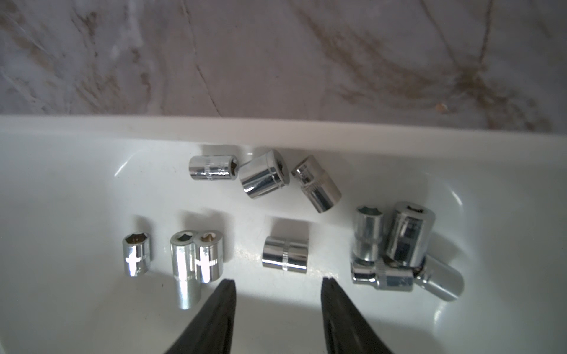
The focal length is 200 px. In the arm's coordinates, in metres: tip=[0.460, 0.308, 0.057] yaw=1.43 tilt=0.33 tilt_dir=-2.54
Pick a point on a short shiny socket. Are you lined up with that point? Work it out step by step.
Short shiny socket: at (319, 189)
Going straight down, the gripper lands at: (289, 258)
Error right in the image ~ 0.015 m
Error up in the image ~ 0.042 m
Image right, in the arm's axes = (cos(yaw), sin(yaw)) = (cos(1.43), sin(1.43)) = (0.140, 0.990)
Image up, in the arm's axes = (-sin(yaw), cos(yaw)) = (-0.990, 0.140)
Move = error right * image right + error up * image up = 0.015 * (0.140, 0.990) + 0.042 * (-0.990, 0.140) = (-0.039, 0.021) m
Goal = tip + move = (0.460, 0.308) + (-0.039, 0.021) = (0.421, 0.329) m
Distance to move = sqrt((-0.039)**2 + 0.021**2) = 0.044 m
Lined up (within 0.02 m)? 0.044 >= 0.02, so no
